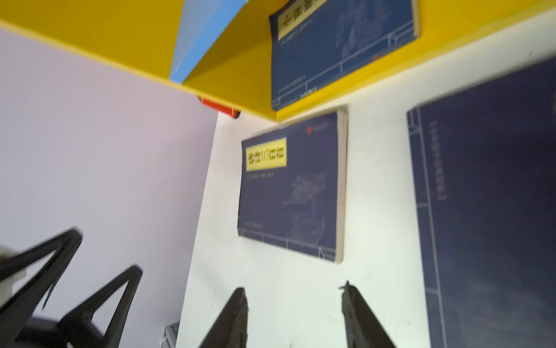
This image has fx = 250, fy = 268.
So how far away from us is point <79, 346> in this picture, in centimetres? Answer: ~26.0 centimetres
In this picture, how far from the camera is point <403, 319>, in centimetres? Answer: ~17.2 centimetres
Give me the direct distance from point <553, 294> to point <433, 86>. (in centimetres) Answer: ~12.3 centimetres
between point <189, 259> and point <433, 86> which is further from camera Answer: point <189, 259>
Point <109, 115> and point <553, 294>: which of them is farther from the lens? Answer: point <109, 115>
